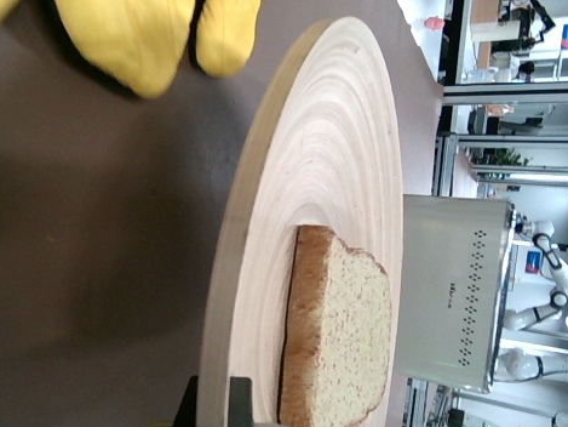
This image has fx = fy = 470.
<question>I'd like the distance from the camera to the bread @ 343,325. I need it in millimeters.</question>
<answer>250 mm.</answer>
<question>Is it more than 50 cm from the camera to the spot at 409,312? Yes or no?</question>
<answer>Yes.</answer>
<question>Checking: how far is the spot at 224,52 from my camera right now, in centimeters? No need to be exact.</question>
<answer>25 cm.</answer>
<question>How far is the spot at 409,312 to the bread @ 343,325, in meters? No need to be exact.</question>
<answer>0.38 m.</answer>
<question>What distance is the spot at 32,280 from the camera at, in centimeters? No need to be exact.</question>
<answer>17 cm.</answer>
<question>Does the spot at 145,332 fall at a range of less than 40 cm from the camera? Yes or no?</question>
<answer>Yes.</answer>
